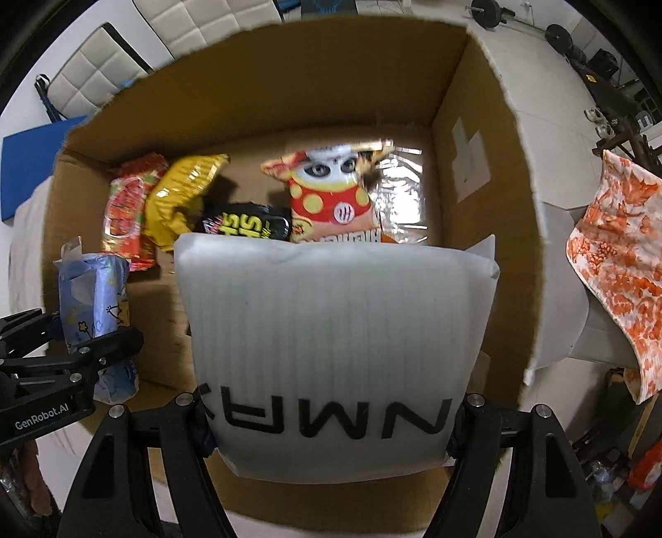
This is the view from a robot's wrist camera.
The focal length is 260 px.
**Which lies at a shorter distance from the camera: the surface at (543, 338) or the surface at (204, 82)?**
That would be the surface at (543, 338).

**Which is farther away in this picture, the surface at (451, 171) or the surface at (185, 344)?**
Looks like the surface at (185, 344).

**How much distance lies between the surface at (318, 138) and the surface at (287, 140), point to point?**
Just about 2.7 centimeters.

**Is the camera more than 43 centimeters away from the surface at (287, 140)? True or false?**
False

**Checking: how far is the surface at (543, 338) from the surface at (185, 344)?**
Just about 26.0 centimeters.

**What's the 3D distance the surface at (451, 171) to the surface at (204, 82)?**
Around 17.7 centimeters.

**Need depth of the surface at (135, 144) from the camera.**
Looks like 16.2 centimeters.

